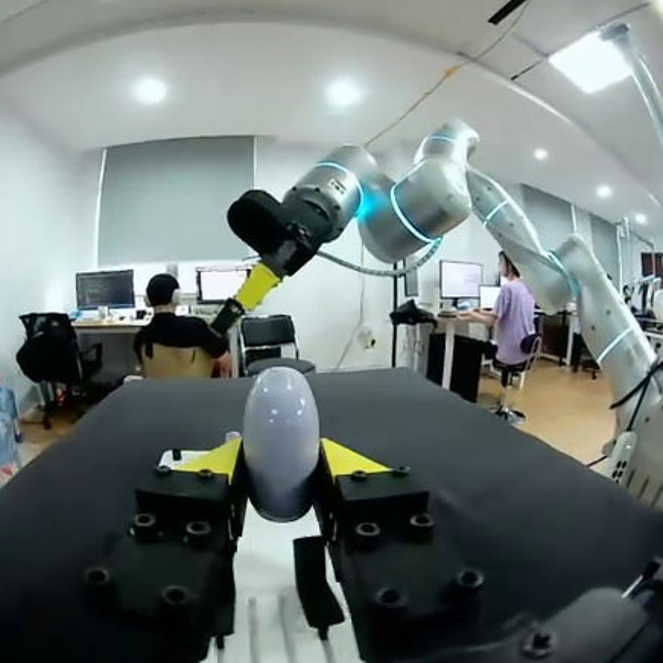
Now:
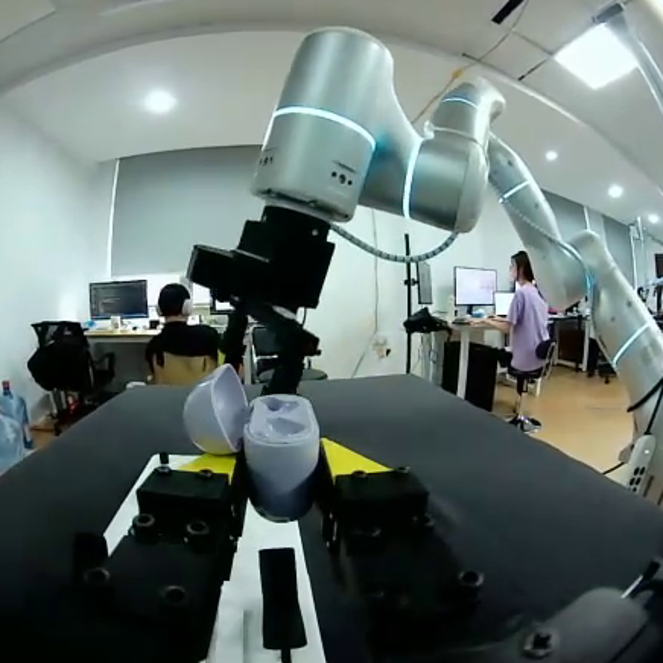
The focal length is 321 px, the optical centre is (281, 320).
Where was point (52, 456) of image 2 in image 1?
[56, 457]
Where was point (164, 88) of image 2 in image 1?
[157, 79]
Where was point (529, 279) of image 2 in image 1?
[516, 275]
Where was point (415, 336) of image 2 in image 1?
[401, 328]
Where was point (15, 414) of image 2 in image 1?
[5, 408]
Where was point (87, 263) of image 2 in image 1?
[74, 253]
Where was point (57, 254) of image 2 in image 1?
[43, 244]
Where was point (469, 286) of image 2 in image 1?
[454, 279]
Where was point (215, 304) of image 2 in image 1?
[202, 294]
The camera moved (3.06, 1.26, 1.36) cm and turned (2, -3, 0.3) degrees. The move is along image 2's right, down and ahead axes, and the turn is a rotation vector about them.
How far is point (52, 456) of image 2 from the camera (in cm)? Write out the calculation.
In image 1: (56, 457)
Lens distortion: too large to triangulate
Depth by eye ≈ 31.0 cm
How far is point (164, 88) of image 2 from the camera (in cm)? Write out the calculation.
In image 1: (157, 79)
Lens distortion: too large to triangulate
Depth by eye ≈ 172.4 cm
